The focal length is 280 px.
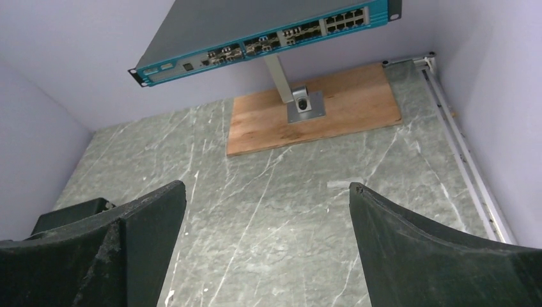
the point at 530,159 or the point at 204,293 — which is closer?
the point at 530,159

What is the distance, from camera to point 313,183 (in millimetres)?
615

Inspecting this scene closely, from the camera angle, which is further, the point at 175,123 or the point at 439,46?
the point at 175,123

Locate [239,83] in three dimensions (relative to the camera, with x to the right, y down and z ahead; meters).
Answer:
(-0.114, -0.213, 0.859)

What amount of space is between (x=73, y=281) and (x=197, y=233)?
0.598m

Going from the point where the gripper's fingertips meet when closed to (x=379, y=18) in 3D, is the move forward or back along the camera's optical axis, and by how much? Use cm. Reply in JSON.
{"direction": "forward", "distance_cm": 26.3}

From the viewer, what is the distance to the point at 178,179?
0.753m

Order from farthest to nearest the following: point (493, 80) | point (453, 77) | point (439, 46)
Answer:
1. point (439, 46)
2. point (453, 77)
3. point (493, 80)

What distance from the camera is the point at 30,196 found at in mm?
829

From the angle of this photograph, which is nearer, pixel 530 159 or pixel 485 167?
pixel 530 159

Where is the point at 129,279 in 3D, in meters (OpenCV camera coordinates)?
(-0.051, 0.044, 0.095)

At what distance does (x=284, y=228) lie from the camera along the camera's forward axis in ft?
1.884

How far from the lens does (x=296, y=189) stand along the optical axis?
24.39 inches

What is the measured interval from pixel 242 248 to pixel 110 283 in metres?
0.519

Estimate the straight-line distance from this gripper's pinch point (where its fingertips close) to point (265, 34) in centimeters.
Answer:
36.0

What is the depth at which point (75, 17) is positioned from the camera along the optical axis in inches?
28.18

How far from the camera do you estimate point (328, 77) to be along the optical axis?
78.7 centimetres

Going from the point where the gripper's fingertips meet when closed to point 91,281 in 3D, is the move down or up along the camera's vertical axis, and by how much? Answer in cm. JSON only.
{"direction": "down", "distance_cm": 1.7}

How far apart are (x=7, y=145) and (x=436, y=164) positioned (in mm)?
1127

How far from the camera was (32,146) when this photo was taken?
0.857m

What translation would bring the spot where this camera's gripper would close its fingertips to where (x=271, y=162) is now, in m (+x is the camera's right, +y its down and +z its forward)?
(-0.006, 0.007, 0.537)

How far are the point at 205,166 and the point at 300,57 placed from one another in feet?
1.302

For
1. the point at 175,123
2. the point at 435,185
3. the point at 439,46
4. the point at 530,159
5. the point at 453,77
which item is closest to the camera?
the point at 530,159

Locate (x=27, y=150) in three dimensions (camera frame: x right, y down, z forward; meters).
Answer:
(-0.762, -0.005, 0.842)

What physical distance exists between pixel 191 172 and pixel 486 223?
656 millimetres

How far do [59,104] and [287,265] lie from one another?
97.0 cm

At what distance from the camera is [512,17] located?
390 mm
